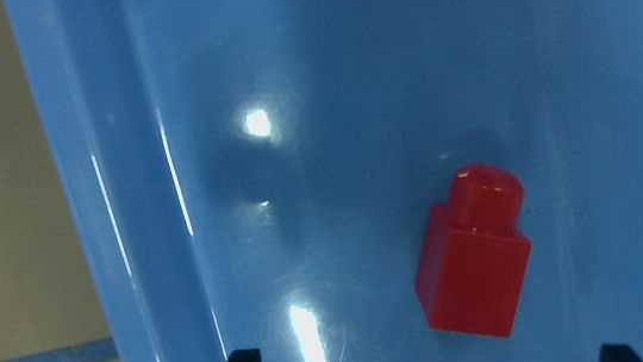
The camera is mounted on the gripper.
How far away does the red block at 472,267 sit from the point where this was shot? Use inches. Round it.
8 in or so.
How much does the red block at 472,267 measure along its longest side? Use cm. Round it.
My estimate is 6 cm.
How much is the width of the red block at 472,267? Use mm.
Probably around 39 mm.
